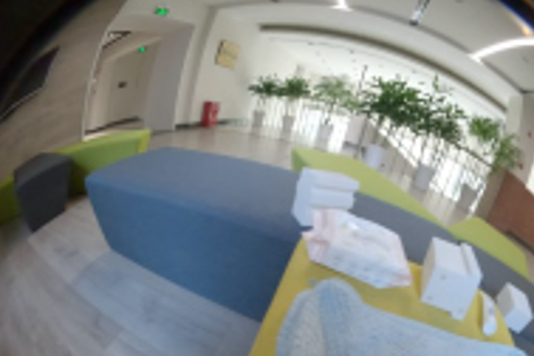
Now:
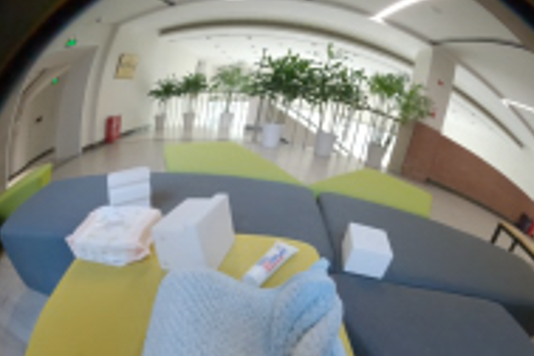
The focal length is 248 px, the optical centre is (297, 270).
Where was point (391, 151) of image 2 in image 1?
[480, 196]
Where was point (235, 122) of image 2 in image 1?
[334, 136]
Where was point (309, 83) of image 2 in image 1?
[415, 112]
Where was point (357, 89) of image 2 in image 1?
[459, 127]
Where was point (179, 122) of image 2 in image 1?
[278, 123]
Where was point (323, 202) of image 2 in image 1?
hidden
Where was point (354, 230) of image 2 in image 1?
[512, 291]
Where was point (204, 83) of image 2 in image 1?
[306, 89]
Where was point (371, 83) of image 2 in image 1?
[471, 124]
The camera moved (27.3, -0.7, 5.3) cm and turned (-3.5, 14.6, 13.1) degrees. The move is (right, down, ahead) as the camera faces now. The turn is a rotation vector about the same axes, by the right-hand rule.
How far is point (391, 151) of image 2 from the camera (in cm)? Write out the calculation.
Match in image 1: (480, 196)
Lens distortion: too large to triangulate
Depth by eye ≈ 422.1 cm
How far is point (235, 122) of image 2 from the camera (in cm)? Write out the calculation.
Match in image 1: (334, 136)
Lens distortion: too large to triangulate
Depth by eye ≈ 513.0 cm
